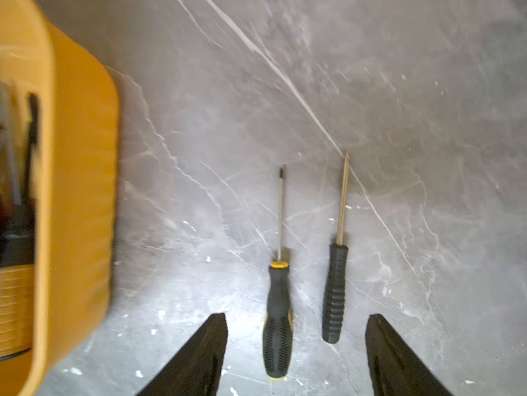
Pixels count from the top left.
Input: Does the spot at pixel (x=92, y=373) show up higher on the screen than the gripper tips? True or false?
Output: False
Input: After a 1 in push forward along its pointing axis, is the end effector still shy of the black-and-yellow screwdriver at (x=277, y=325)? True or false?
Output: True
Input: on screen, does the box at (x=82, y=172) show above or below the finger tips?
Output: Above
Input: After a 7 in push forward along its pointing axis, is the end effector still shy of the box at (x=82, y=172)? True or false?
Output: False
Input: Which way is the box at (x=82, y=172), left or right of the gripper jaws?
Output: Left
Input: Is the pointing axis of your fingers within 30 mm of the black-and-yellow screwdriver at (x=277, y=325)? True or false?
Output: False
